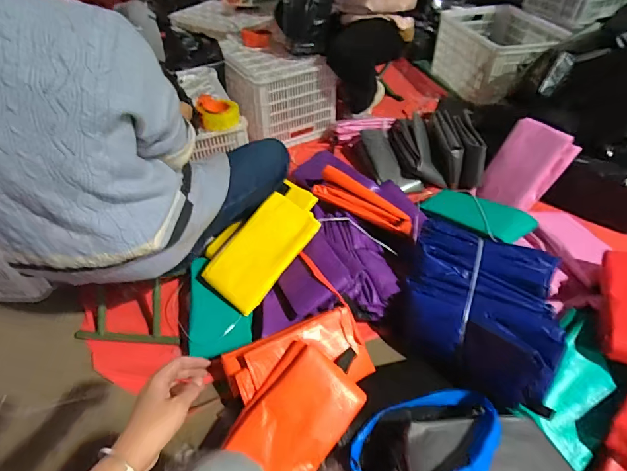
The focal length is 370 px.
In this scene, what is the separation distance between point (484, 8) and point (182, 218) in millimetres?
2244

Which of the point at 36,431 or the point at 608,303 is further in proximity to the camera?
the point at 608,303

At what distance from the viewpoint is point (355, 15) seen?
1556 mm

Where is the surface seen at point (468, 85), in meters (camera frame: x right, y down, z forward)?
(0.761, -0.738, 1.869)

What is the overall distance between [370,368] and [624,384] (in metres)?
0.530

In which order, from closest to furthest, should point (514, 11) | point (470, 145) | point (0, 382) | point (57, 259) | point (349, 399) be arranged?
point (57, 259), point (349, 399), point (0, 382), point (470, 145), point (514, 11)

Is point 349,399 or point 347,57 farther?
point 347,57

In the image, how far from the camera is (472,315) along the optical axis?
84.9 centimetres

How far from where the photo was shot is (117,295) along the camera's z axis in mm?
1086

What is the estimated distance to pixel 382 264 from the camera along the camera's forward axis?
1.006 meters

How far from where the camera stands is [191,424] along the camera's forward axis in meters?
0.833

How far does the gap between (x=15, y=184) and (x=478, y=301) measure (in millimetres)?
914

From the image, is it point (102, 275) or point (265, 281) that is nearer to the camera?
point (102, 275)

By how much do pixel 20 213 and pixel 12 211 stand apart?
0.041 ft

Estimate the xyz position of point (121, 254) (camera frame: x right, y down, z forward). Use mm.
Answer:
(-342, 33, 640)

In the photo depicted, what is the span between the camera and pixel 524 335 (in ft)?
2.596

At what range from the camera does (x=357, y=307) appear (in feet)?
3.051

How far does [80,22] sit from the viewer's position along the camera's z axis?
49.4 centimetres

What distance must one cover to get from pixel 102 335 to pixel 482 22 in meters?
2.406

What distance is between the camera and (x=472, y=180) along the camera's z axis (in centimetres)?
135.6

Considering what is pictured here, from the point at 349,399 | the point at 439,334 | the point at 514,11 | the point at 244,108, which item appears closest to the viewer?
the point at 349,399

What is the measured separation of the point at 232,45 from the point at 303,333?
131.2 centimetres

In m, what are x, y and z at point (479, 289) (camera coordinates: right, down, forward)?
(0.386, 0.126, 0.890)
